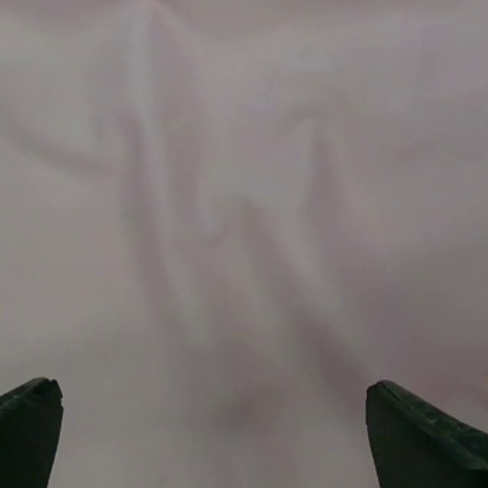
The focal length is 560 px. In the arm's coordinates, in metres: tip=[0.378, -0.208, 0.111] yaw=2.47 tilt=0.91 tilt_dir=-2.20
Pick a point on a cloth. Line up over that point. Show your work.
Cloth: at (220, 206)
Going straight down, the gripper lands at: (233, 372)
Error right in the image ≈ -0.004 m
Error up in the image ≈ 0.070 m
Image right, in the arm's axes = (cos(yaw), sin(yaw)) = (cos(2.47), sin(2.47)) = (-0.783, 0.622)
Image up, in the arm's axes = (-sin(yaw), cos(yaw)) = (-0.622, -0.783)
Move = error right × image right + error up × image up = -0.004 × (-0.783, 0.622) + 0.070 × (-0.622, -0.783) = (-0.040, -0.057) m
New position = tip + move = (0.378, -0.208) + (-0.040, -0.057) = (0.338, -0.265) m
Length of the move = √((-0.040)² + (-0.057)²) = 0.070 m
Lined up to begin with (within 0.02 m)? 0.070 ≥ 0.02, so no
